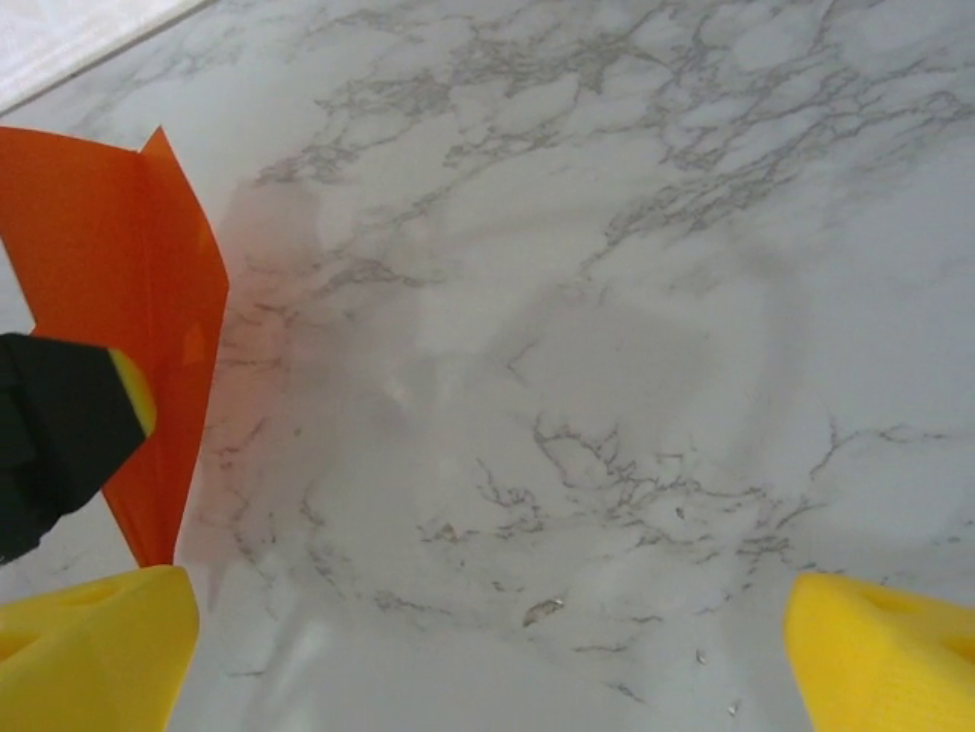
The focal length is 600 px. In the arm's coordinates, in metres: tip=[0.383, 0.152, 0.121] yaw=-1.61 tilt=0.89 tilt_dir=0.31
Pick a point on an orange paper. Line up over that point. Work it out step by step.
Orange paper: at (110, 243)
Spot straight below the gripper: (629, 611)
Error right in the image ≈ -0.173 m
Error up in the image ≈ 0.131 m
Image right, in the arm's axes = (cos(yaw), sin(yaw)) = (cos(-1.61), sin(-1.61)) = (-0.039, -0.999)
Image up, in the arm's axes = (-sin(yaw), cos(yaw)) = (0.999, -0.039)
Move = error right × image right + error up × image up = -0.173 × (-0.039, -0.999) + 0.131 × (0.999, -0.039) = (0.138, 0.168) m
Target = tip + move = (0.383, 0.152) + (0.138, 0.168) = (0.521, 0.320) m
Length of the move = √(0.138² + 0.168²) = 0.217 m
Lined up before the move (within 0.02 m)? 0.217 ≥ 0.02, so no
